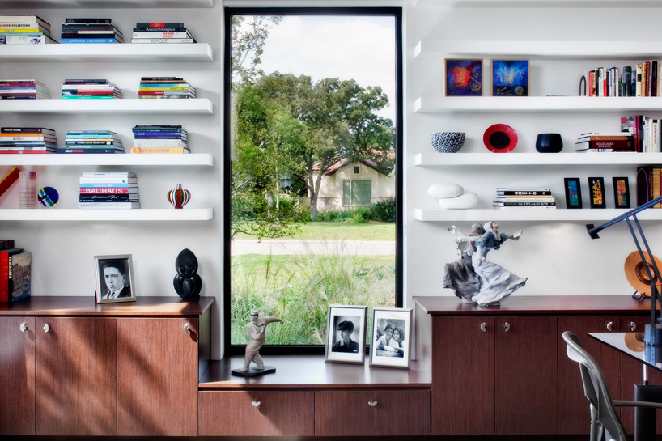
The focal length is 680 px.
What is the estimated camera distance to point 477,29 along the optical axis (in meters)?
4.16

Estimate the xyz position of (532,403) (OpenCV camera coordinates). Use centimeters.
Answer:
(108, 98, 364)

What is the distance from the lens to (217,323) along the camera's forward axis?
4131mm

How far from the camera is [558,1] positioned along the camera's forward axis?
399 centimetres

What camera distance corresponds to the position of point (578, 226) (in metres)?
4.18

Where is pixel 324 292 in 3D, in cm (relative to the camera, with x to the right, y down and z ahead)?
(-4, 45, 426)

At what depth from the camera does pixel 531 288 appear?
4169 mm

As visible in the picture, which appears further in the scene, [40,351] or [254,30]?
[254,30]

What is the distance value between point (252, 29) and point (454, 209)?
166cm

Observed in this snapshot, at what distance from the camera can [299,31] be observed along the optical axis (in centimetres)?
424

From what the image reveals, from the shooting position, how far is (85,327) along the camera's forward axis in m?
3.58

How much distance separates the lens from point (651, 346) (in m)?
2.83

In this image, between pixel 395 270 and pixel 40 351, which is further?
pixel 395 270

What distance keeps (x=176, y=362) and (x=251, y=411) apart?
47 cm

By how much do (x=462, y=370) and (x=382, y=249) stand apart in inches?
37.7

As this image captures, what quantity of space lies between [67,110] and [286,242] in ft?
4.90

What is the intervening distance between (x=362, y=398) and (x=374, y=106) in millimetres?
1789

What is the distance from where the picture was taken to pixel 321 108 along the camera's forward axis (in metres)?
4.26

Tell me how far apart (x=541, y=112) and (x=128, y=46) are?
246cm

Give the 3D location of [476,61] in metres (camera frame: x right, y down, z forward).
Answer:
(0.86, -0.94, 4.08)
